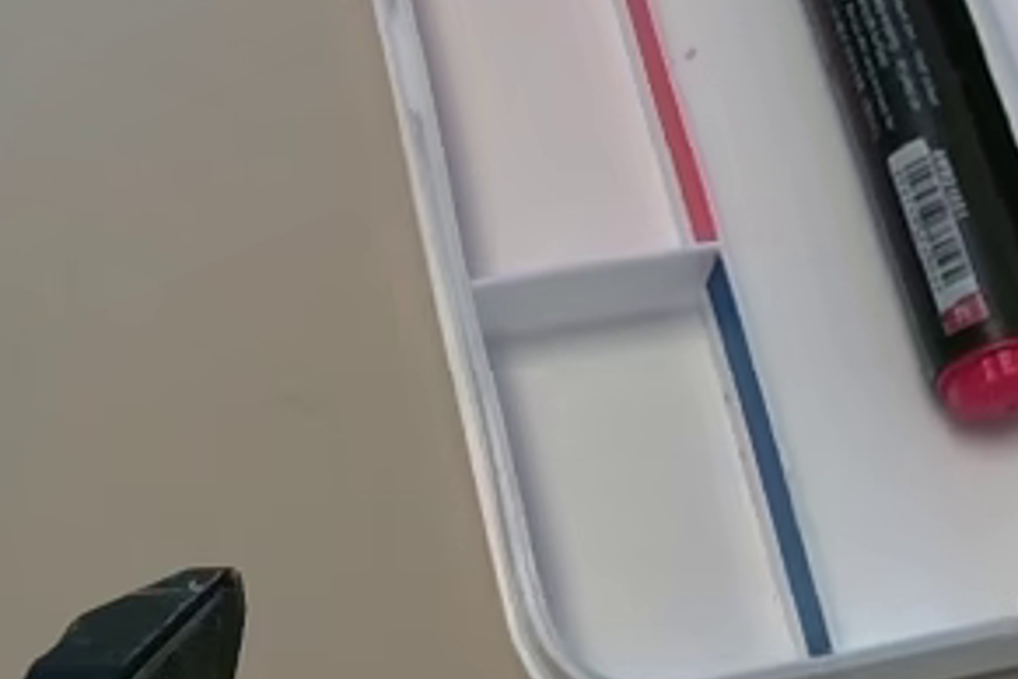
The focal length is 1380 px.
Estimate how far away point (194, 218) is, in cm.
21.0
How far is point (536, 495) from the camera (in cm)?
19.3
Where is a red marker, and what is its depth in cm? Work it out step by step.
Location: (967, 292)
Endpoints: (841, 87), (943, 50)
Span in pixels = sqrt((943 - 841)^2 + (87 - 50)^2) = 109 px
Physical span: about 1.5 cm
Depth = focal length * physical span / span in pixels = 1380 * 1.5 / 109 = 19.0 cm
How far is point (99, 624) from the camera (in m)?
0.105
